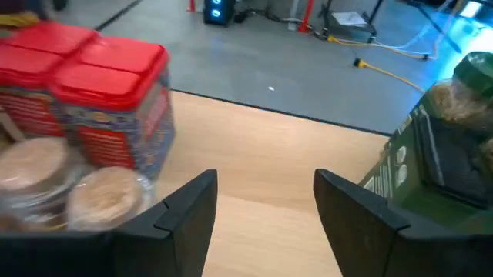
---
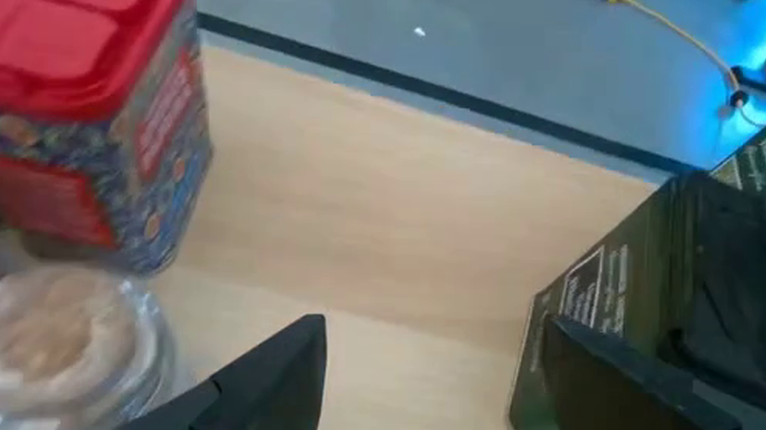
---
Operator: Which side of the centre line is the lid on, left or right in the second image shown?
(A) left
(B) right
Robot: (A) left
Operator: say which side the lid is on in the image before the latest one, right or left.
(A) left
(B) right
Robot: (B) right
